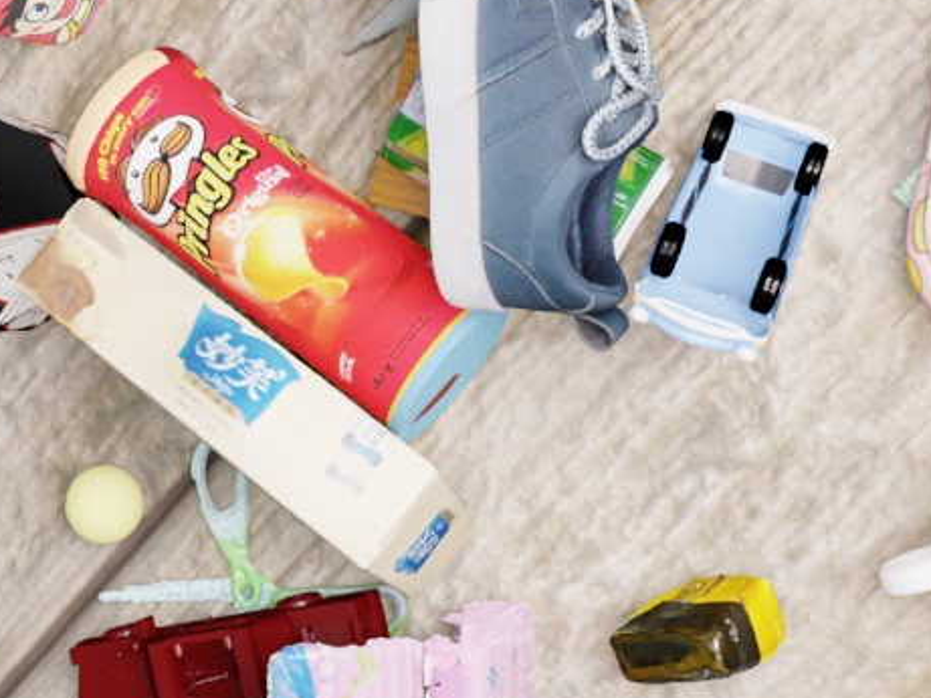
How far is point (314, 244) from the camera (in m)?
0.851
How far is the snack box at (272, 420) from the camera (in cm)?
85.7
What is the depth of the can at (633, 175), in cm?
84.5
